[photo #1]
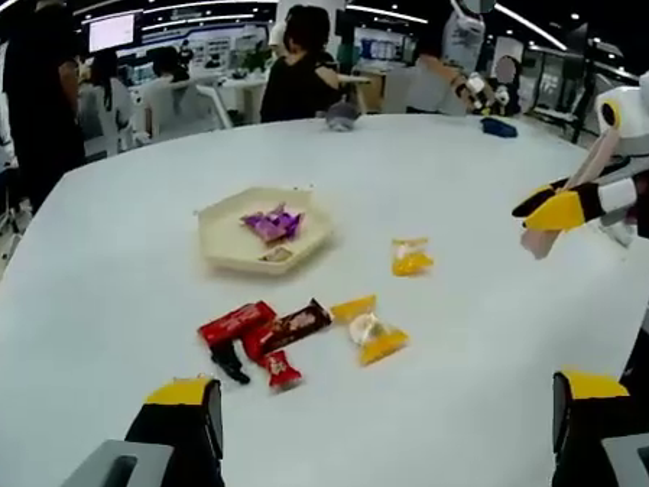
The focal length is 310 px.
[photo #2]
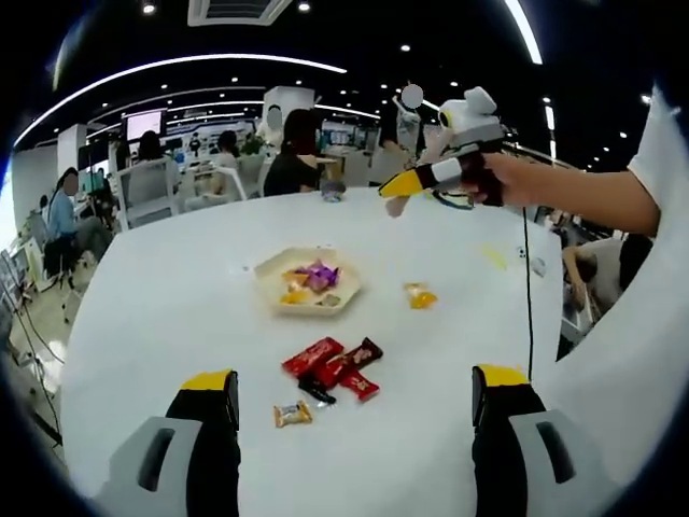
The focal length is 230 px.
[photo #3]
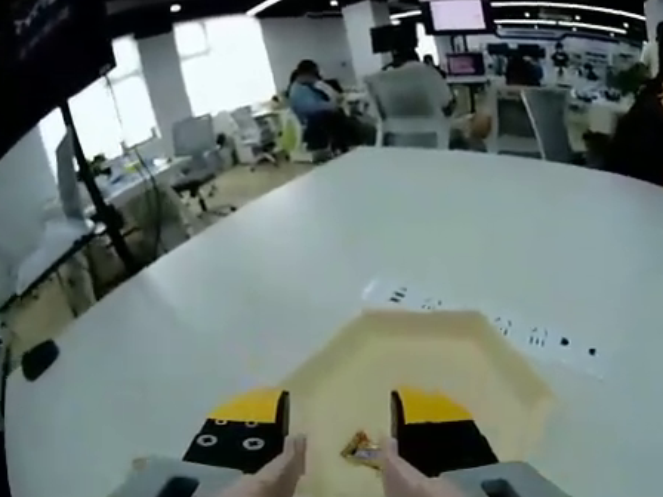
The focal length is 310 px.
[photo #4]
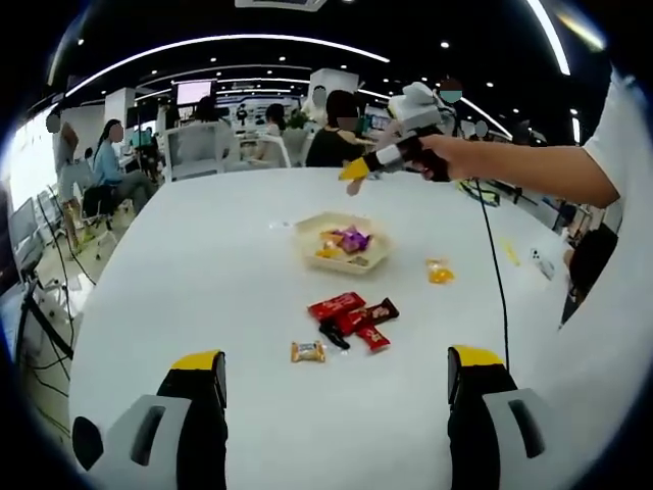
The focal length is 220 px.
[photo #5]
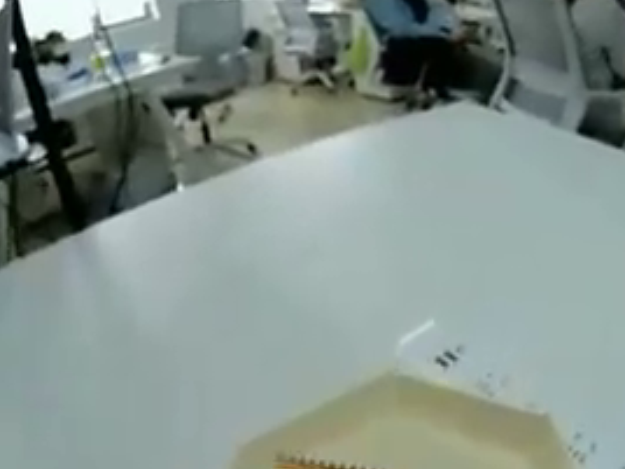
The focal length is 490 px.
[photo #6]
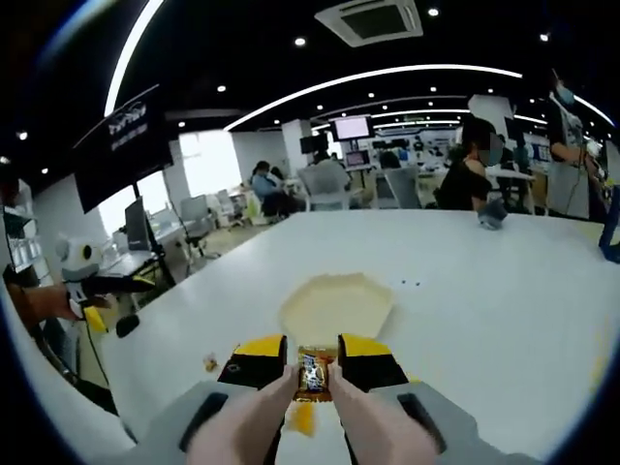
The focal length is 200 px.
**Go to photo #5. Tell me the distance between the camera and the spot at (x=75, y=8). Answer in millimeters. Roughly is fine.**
approx. 3857 millimeters

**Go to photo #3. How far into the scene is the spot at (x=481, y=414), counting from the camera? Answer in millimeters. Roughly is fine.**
approx. 202 millimeters

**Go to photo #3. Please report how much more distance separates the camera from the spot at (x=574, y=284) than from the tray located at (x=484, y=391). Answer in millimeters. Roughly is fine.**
approx. 73 millimeters

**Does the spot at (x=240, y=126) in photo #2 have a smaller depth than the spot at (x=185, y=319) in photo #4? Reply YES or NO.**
NO

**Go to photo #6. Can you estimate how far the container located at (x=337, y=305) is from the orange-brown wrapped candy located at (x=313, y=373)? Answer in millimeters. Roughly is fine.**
approx. 306 millimeters

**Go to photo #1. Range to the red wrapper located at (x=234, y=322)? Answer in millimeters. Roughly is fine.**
approx. 305 millimeters

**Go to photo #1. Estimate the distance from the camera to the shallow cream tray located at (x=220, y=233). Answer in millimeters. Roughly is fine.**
approx. 455 millimeters

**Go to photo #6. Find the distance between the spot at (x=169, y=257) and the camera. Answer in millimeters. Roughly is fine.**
approx. 2124 millimeters

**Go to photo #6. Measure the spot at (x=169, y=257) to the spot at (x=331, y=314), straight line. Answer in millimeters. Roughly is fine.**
approx. 2558 millimeters

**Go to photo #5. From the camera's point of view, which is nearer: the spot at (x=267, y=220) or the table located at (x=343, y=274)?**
the table located at (x=343, y=274)

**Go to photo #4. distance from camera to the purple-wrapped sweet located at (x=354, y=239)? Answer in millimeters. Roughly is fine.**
approx. 462 millimeters

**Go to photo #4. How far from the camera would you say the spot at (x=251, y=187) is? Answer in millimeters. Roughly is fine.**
approx. 737 millimeters

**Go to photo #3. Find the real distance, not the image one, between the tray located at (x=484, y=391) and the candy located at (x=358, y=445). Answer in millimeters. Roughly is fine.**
approx. 113 millimeters

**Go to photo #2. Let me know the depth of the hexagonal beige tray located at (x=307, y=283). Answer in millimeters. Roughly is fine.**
approx. 424 millimeters

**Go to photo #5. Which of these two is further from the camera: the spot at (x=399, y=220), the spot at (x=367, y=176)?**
the spot at (x=367, y=176)

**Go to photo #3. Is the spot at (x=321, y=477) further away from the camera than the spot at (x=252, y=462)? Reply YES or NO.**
YES

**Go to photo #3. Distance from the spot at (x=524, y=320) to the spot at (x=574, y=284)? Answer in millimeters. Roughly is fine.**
approx. 97 millimeters

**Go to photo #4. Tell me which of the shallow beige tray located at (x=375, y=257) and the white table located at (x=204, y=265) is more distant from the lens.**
the shallow beige tray

